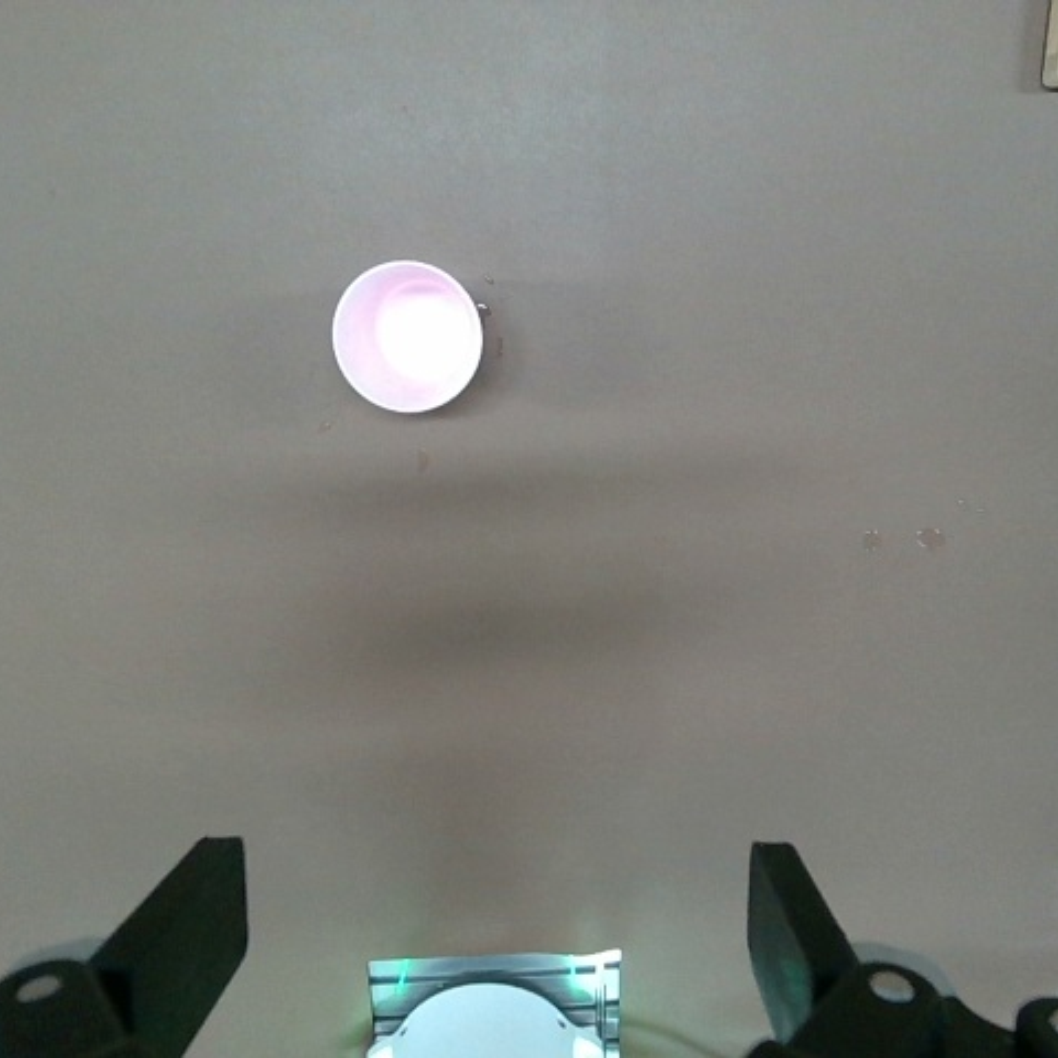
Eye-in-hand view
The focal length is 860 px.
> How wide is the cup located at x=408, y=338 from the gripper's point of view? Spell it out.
eight centimetres
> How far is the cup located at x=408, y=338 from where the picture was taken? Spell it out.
forty-seven centimetres
